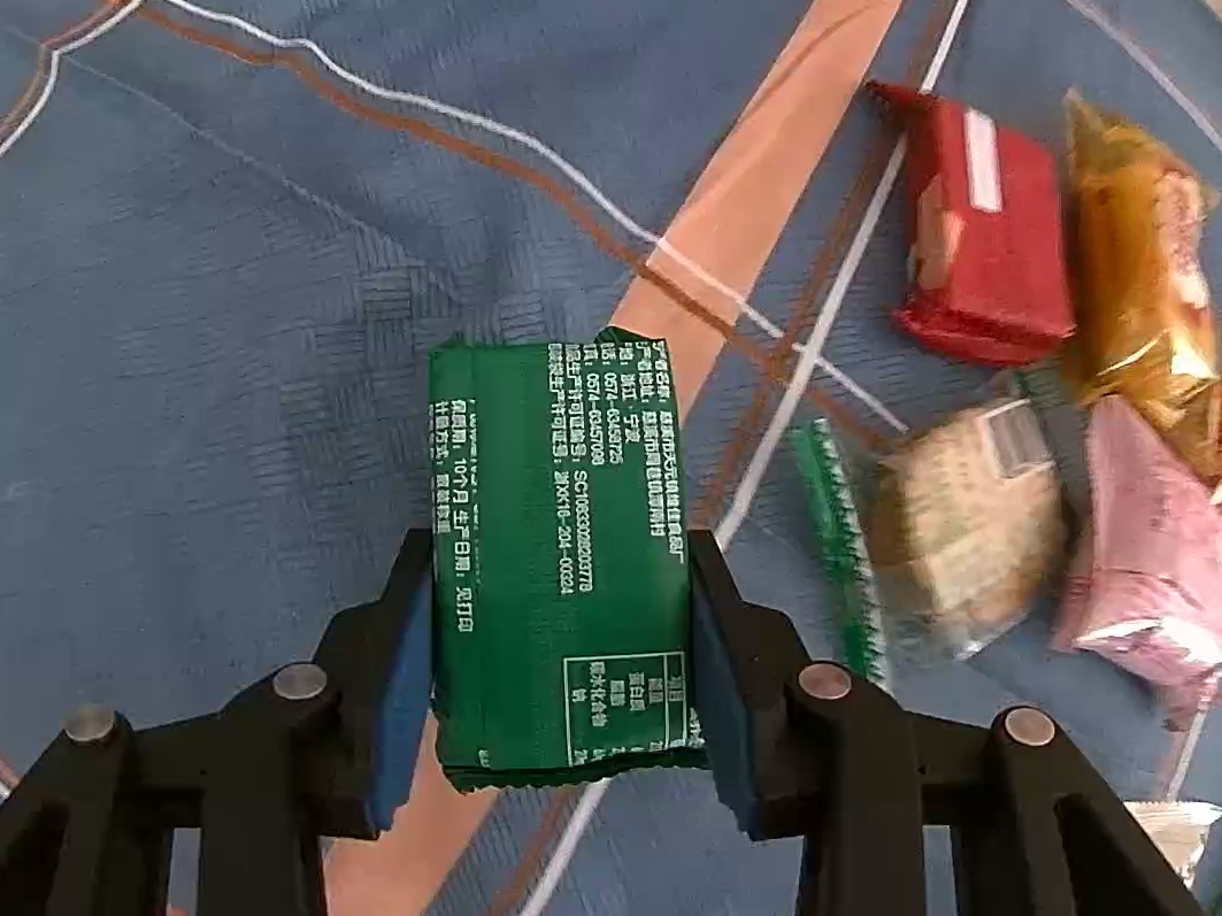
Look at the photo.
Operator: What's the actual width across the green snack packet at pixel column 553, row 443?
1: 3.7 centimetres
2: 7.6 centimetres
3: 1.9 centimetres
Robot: 1
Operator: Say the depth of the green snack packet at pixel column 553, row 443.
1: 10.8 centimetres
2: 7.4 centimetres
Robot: 1
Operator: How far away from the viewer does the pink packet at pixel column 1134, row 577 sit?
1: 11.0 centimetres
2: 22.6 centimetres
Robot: 1
